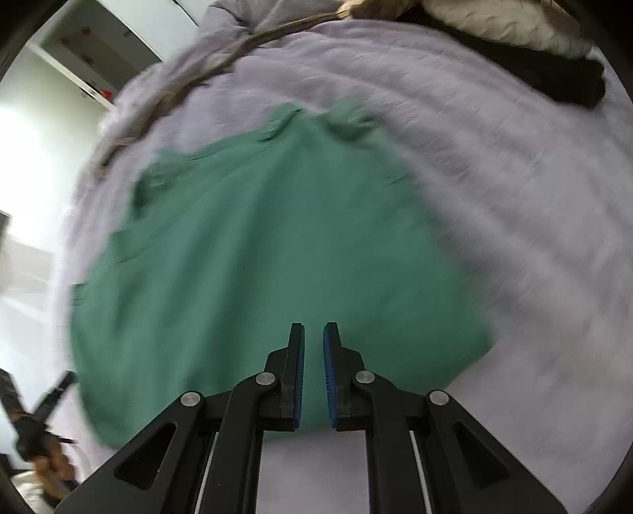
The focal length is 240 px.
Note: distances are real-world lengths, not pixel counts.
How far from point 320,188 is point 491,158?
0.166 meters

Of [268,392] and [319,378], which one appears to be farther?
[319,378]

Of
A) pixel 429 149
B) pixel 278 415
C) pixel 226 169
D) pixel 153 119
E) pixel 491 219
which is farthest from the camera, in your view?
pixel 153 119

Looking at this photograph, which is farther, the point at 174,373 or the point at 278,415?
the point at 174,373

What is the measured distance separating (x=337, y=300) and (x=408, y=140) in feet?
0.542

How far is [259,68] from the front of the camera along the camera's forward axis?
1.010 ft

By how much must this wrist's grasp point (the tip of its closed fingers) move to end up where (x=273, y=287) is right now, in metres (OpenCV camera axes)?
(-0.025, -0.023, 0.039)

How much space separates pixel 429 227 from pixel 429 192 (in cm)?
3.3

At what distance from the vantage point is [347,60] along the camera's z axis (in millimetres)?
255

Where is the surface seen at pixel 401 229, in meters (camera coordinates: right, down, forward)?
(0.064, -0.026, 0.161)

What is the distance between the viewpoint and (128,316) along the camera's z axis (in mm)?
211

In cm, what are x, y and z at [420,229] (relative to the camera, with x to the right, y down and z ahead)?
(8.0, -2.8, 16.0)

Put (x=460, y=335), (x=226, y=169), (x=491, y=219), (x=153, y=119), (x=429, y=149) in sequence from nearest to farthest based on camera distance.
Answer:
(x=460, y=335), (x=491, y=219), (x=429, y=149), (x=226, y=169), (x=153, y=119)

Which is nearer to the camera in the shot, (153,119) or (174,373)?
(174,373)

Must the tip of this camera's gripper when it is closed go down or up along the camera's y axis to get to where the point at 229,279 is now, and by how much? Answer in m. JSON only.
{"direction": "up", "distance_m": 0.028}

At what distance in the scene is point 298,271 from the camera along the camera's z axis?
168 mm

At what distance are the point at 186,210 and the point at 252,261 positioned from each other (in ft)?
0.376

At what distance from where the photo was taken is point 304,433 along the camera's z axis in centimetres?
15.3

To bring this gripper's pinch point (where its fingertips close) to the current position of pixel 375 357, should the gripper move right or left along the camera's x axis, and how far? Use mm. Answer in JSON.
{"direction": "right", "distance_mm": 38}

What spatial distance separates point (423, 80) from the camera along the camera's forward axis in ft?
0.679

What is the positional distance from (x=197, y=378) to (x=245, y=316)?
6.3 centimetres

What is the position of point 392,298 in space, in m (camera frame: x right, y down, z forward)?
(0.052, 0.019, 0.144)

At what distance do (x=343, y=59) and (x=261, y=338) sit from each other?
0.377 m

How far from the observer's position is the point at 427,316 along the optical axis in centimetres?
13.3

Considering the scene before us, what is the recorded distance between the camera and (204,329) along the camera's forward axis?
0.167 m

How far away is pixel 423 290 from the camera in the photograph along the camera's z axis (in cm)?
14.0

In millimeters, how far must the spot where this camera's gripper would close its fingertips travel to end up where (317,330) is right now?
20
